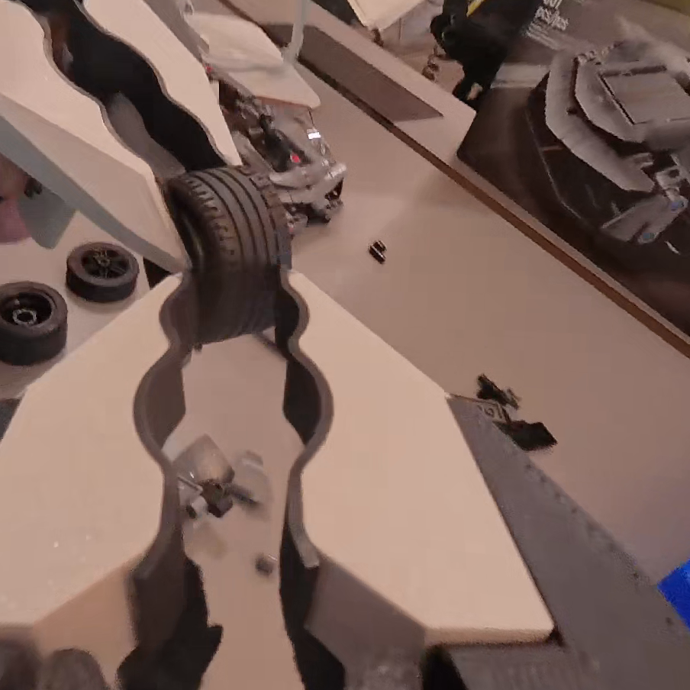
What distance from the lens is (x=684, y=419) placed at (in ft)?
1.542

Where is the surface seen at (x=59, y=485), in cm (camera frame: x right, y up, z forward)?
(-3.7, -1.8, 7.3)

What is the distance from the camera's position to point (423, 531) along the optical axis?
77 mm

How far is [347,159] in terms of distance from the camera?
583mm

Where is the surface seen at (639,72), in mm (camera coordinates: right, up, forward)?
(219, 214, 531)

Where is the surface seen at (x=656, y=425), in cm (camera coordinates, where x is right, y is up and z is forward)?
(19.6, -5.2, 45.4)

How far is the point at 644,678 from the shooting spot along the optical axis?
2.60 inches

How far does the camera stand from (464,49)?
7.071 ft

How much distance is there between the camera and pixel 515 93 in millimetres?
608

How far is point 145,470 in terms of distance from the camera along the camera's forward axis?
0.078 meters

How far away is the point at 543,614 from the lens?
0.070 meters

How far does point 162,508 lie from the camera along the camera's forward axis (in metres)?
0.073
